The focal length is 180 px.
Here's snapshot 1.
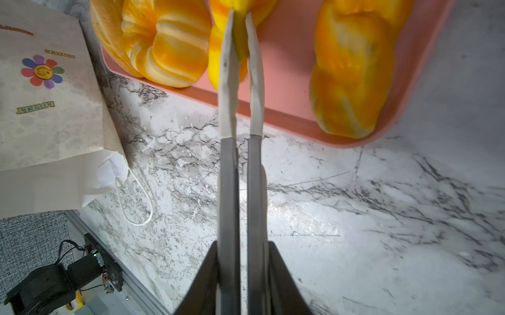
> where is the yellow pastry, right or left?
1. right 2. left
2
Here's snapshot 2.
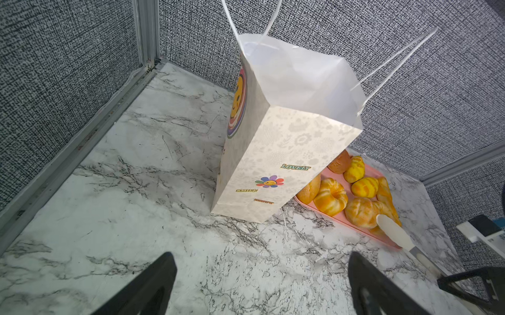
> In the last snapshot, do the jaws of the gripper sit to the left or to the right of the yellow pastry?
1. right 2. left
2
